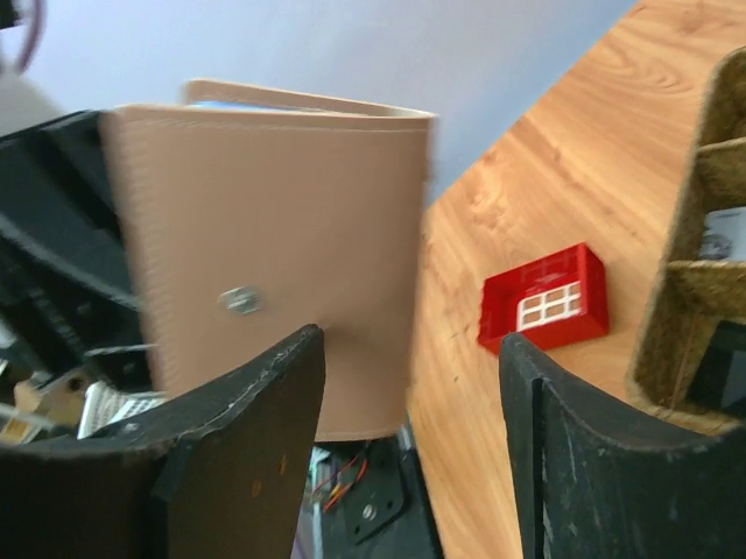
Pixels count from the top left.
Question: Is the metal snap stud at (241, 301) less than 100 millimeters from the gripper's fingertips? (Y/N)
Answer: Y.

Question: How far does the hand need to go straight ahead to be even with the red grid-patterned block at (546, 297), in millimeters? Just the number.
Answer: 171

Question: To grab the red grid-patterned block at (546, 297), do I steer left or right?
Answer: right

